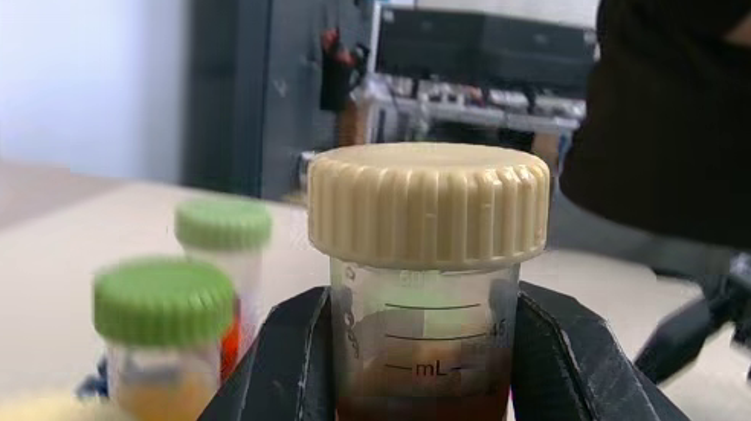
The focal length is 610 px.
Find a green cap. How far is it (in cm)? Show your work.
Pixel: (154, 302)
Opposite edges: (93, 303), (232, 303)
Size in pixels = 232 - 93 = 139 px
True size ≈ 3.3 cm
Distance = focal length × true size / size in pixels = 610 × 3.3 / 139 = 14.5 cm
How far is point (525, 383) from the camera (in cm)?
8.6
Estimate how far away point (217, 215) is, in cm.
21.3
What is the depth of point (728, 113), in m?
0.573
